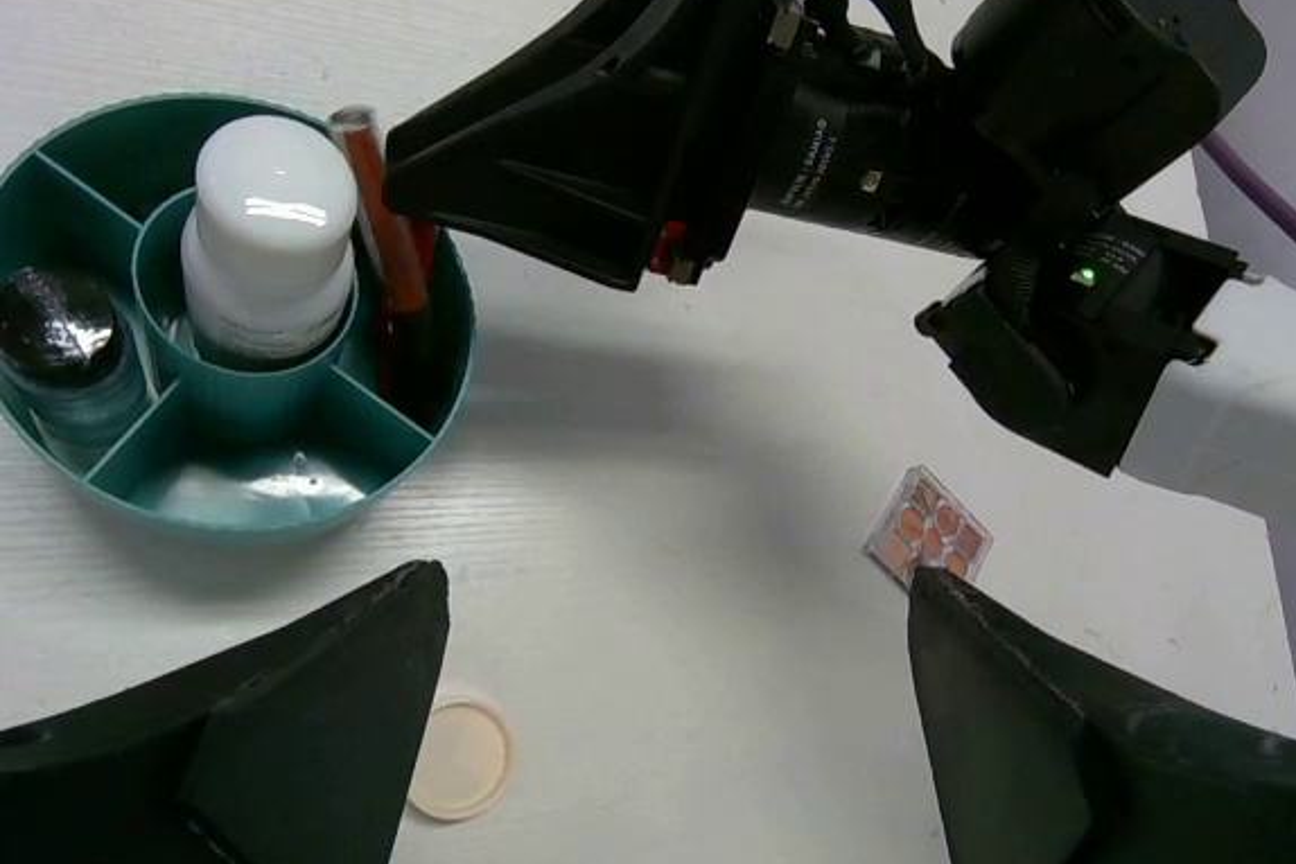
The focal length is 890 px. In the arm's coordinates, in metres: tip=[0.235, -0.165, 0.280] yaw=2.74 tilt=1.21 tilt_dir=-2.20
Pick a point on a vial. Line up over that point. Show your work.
Vial: pixel (57, 339)
Spot straight below the gripper: (369, 660)
Offset right in the picture ≈ -0.110 m
Offset up in the picture ≈ 0.076 m
Picture right, in the arm's axes = (cos(yaw), sin(yaw)) = (cos(2.74), sin(2.74)) = (-0.920, 0.391)
Picture up, in the arm's axes = (-sin(yaw), cos(yaw)) = (-0.391, -0.920)
Move = offset right × picture right + offset up × picture up = -0.110 × (-0.920, 0.391) + 0.076 × (-0.391, -0.920) = (0.071, -0.113) m
Target = tip + move = (0.235, -0.165) + (0.071, -0.113) = (0.306, -0.278) m
Distance to move = √(0.071² + (-0.113)²) = 0.133 m
Already lined up (within 0.02 m)? 0.133 ≥ 0.02, so no
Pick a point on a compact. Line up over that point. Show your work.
Compact: pixel (459, 756)
Spot straight below the gripper: (369, 660)
Offset right in the picture ≈ 0.038 m
Offset up in the picture ≈ -0.039 m
Picture right, in the arm's axes = (cos(yaw), sin(yaw)) = (cos(2.74), sin(2.74)) = (-0.920, 0.391)
Picture up, in the arm's axes = (-sin(yaw), cos(yaw)) = (-0.391, -0.920)
Move = offset right × picture right + offset up × picture up = 0.038 × (-0.920, 0.391) + (-0.039) × (-0.391, -0.920) = (-0.020, 0.051) m
Target = tip + move = (0.235, -0.165) + (-0.020, 0.051) = (0.215, -0.114) m
Distance to move = √((-0.020)² + 0.051²) = 0.055 m
Already lined up (within 0.02 m)? 0.055 ≥ 0.02, so no
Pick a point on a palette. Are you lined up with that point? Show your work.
Palette: pixel (929, 535)
Spot straight below the gripper: (369, 660)
Offset right in the picture ≈ 0.308 m
Offset up in the picture ≈ 0.083 m
Picture right, in the arm's axes = (cos(yaw), sin(yaw)) = (cos(2.74), sin(2.74)) = (-0.920, 0.391)
Picture up, in the arm's axes = (-sin(yaw), cos(yaw)) = (-0.391, -0.920)
Move = offset right × picture right + offset up × picture up = 0.308 × (-0.920, 0.391) + 0.083 × (-0.391, -0.920) = (-0.316, 0.044) m
Target = tip + move = (0.235, -0.165) + (-0.316, 0.044) = (-0.081, -0.121) m
Distance to move = √((-0.316)² + 0.044²) = 0.319 m
Lined up (within 0.02 m)? 0.319 ≥ 0.02, so no
